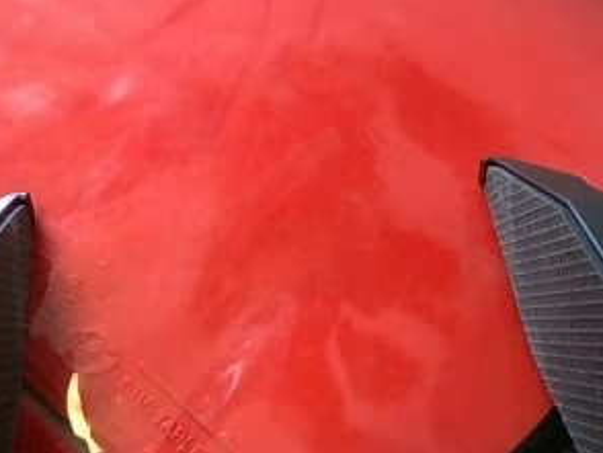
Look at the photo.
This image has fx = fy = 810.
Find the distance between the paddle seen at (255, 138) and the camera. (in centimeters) The depth is 13.3 cm.
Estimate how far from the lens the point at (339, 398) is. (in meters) Estimated at 0.119 m.
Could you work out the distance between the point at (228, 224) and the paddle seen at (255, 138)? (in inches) Close to 0.6 in.
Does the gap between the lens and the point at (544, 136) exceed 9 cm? yes
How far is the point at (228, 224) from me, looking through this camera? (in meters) 0.127 m or so.
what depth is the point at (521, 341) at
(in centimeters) The camera is 12.5 cm from the point at (521, 341).
